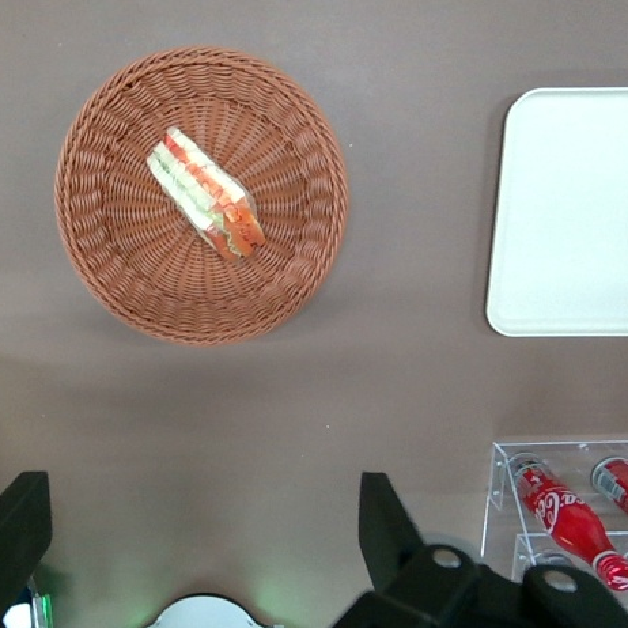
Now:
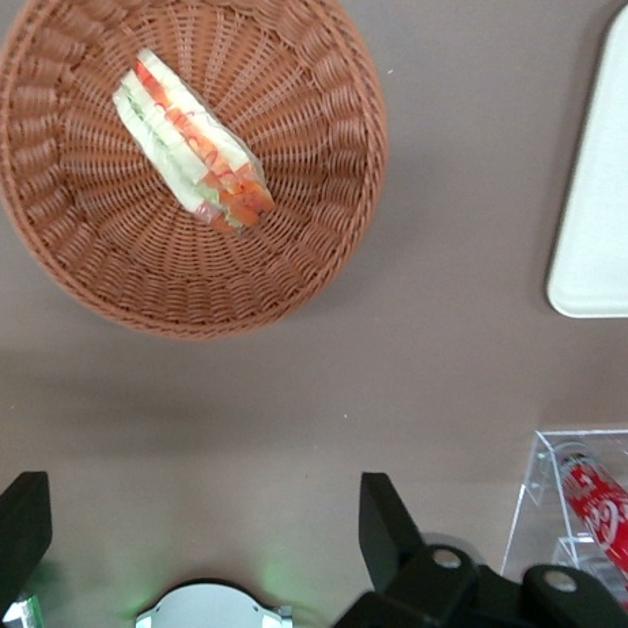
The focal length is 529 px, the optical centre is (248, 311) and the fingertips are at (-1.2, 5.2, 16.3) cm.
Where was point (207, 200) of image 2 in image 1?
[214, 223]
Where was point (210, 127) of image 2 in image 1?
[217, 173]
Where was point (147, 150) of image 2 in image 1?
[172, 192]
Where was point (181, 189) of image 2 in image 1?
[196, 215]
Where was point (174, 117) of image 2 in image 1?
[192, 169]
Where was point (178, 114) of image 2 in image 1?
[195, 168]
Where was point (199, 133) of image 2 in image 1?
[209, 178]
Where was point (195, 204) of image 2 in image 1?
[205, 225]
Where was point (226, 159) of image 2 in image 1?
[229, 194]
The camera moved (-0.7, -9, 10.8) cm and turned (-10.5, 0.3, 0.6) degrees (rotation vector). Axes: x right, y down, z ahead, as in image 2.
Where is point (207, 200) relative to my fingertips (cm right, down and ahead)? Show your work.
Same point in image 1: (214, 223)
Lens distortion: small
With the camera's turn undone = (214, 223) rotated by (10.5, -0.3, -0.6) degrees = (208, 119)
Parallax in y = 119 - 200 = -81 px
Pixels from centre = 119 - 311 = -192 px
Depth = (focal length * move down - pixels from centre * move ahead) / parallax = (529 * (-9) - (-192) * 10.8) / (-81) = (-4761 - (-2073.6)) / (-81) = -2687.4 / (-81) = 33.2 cm
Right of the camera = (x - centre x) * depth / focal length = (207 - 248) * 33.2 / 529 = -2.6 cm
Down from the camera = (y - centre y) * depth / focal length = (200 - 311) * 33.2 / 529 = -7.0 cm
From the fingertips = (right, down, depth) - fingertips = (-2.6, -7.0, 33.2) - (-1.2, 5.2, 16.3) = (-1.4, -12.2, 16.9) cm
Would closing now pinch that exact spot? no
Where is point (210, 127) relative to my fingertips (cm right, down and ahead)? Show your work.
Same point in image 1: (217, 173)
Lens distortion: small
With the camera's turn undone = (217, 173) rotated by (10.5, -0.3, -0.6) degrees = (210, 63)
Parallax in y = 63 - 127 = -64 px
Pixels from centre = 63 - 311 = -248 px
Depth = (focal length * move down - pixels from centre * move ahead) / parallax = (529 * (-9) - (-248) * 10.8) / (-64) = (-4761 - (-2678.4)) / (-64) = -2082.6 / (-64) = 32.5 cm
Right of the camera = (x - centre x) * depth / focal length = (210 - 248) * 32.5 / 529 = -2.3 cm
Down from the camera = (y - centre y) * depth / focal length = (127 - 311) * 32.5 / 529 = -11.3 cm
From the fingertips = (right, down, depth) - fingertips = (-2.3, -11.3, 32.5) - (-1.2, 5.2, 16.3) = (-1.1, -16.5, 16.2) cm
Would closing now pinch that exact spot? no
